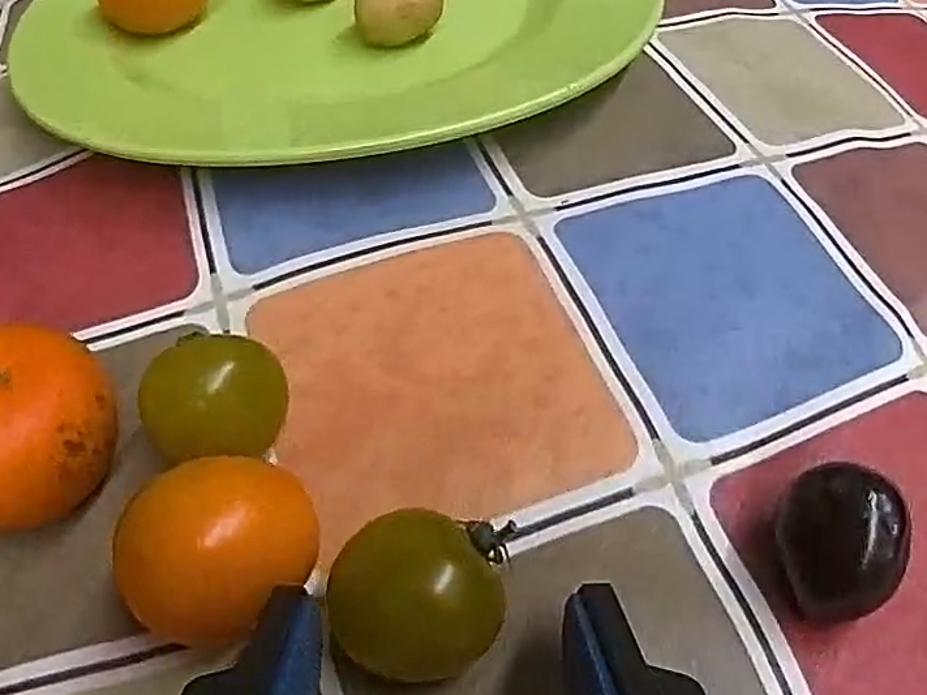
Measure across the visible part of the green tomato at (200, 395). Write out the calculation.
Real size: about 2.8 cm
Edge pixels: (137, 401), (288, 389)
Size in pixels = sqrt((288 - 137)^2 + (401 - 389)^2) = 151 px
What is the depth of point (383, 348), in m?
0.170
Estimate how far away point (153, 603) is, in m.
0.118
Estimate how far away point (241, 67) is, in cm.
23.0
